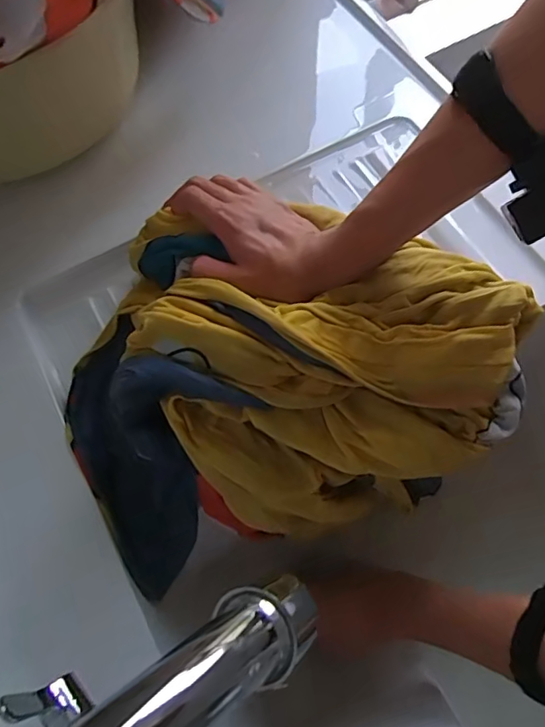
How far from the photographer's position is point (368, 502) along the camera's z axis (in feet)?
1.36

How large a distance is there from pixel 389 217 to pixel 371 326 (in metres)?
0.07

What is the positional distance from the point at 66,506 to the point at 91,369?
0.12 metres

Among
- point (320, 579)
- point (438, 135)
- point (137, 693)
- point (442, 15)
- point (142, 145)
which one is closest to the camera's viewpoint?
point (137, 693)

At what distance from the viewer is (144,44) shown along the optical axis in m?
0.54

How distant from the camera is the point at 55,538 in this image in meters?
0.44

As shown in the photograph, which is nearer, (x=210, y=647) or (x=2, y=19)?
(x=210, y=647)

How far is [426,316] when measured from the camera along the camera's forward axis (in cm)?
36.6

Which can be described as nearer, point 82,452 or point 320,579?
point 82,452

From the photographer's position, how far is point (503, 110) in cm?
29.7

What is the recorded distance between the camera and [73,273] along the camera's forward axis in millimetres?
485

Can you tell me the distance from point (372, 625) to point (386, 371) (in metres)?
0.23

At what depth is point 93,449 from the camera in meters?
0.41

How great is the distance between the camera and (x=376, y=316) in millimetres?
369

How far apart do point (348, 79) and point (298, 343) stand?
70.0 centimetres

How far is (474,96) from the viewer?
0.30 meters

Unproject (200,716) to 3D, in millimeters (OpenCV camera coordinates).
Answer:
(-14, 71, 102)

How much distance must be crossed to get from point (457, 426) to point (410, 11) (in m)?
1.14

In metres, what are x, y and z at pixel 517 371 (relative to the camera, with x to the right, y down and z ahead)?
(0.188, 0.006, 0.389)

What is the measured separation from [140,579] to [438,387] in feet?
0.86

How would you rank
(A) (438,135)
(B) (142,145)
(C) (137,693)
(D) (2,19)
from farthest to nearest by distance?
1. (B) (142,145)
2. (D) (2,19)
3. (A) (438,135)
4. (C) (137,693)

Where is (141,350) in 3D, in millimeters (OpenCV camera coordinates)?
(-91, -9, 359)

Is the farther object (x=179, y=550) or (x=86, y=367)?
(x=86, y=367)
